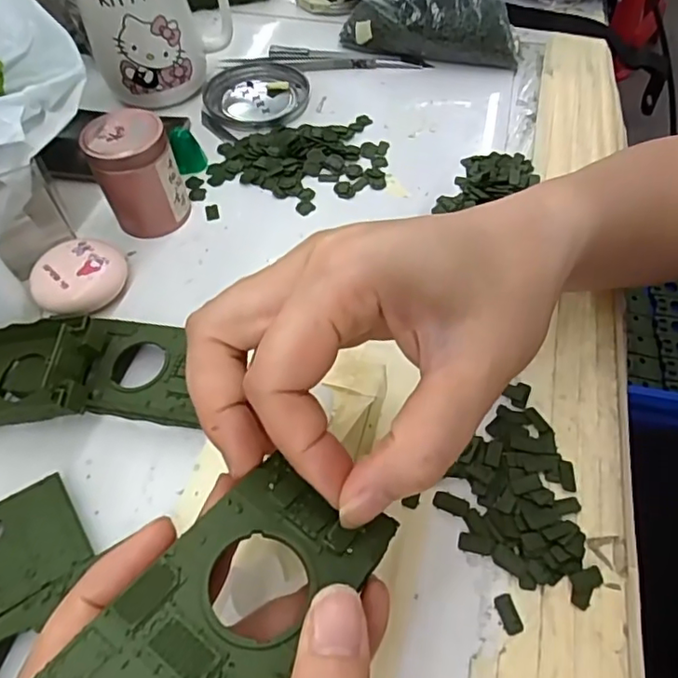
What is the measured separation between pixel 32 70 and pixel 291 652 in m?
0.34

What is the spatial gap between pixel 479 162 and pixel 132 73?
254 millimetres

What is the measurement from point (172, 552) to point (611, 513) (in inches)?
7.57

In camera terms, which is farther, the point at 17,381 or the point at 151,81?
the point at 151,81

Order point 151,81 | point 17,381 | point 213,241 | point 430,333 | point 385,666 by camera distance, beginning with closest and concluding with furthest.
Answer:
point 430,333
point 385,666
point 17,381
point 213,241
point 151,81

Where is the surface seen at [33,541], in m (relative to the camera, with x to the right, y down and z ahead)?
(-0.124, 0.081, 0.259)

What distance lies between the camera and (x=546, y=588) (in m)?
0.24

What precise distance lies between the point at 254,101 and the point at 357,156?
0.356 feet

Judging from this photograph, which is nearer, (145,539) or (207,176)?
(145,539)

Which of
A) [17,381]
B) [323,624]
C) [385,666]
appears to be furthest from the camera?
[17,381]

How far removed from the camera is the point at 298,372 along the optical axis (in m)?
0.17

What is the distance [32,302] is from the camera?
0.33m

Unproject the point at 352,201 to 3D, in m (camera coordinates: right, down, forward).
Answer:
(0.009, -0.092, 0.379)

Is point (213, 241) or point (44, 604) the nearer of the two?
point (44, 604)

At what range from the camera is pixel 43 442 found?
0.975 feet

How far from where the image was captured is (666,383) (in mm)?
977

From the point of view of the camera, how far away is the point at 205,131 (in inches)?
16.81

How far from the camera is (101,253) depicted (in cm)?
33.5

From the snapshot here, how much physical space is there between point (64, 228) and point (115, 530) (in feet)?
0.57

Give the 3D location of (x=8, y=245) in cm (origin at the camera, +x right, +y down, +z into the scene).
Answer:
(-18.3, -5.4, 33.7)

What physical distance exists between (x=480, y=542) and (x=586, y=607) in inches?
1.87

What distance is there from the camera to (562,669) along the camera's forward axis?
231 mm

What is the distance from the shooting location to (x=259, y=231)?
36.6cm
